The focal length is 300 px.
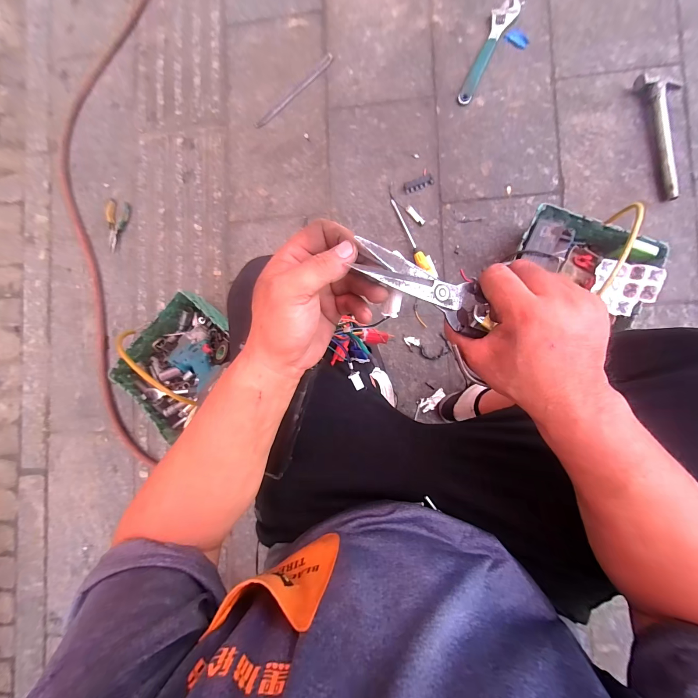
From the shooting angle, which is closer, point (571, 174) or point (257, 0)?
point (571, 174)

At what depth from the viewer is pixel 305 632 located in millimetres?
214

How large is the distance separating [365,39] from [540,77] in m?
0.50

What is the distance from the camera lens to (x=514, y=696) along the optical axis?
0.19 m

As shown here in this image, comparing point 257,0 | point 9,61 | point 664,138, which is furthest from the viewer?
point 9,61

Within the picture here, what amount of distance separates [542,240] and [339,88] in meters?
0.71

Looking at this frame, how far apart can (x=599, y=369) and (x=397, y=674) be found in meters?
0.26

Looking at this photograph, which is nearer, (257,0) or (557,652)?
(557,652)

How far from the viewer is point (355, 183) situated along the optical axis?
0.84 metres

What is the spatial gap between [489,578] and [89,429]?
42.62 inches

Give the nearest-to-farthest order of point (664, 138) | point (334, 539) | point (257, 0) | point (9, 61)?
point (334, 539) < point (664, 138) < point (257, 0) < point (9, 61)

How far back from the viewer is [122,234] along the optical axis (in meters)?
0.93

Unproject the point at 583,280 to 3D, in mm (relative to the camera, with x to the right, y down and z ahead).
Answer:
(554, -162, 699)

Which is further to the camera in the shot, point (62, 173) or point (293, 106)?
point (62, 173)

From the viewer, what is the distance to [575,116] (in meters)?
0.77

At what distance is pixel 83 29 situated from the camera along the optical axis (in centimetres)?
100.9

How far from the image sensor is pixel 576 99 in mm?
778

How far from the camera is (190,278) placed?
2.882 feet

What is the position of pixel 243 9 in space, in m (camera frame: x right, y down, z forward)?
(-0.326, -1.054, 0.919)

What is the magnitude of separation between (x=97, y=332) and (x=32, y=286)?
302 mm

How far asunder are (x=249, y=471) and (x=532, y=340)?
27.9 cm

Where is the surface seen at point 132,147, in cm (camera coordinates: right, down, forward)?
(-69.0, -64.1, 94.2)

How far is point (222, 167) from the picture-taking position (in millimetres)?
888
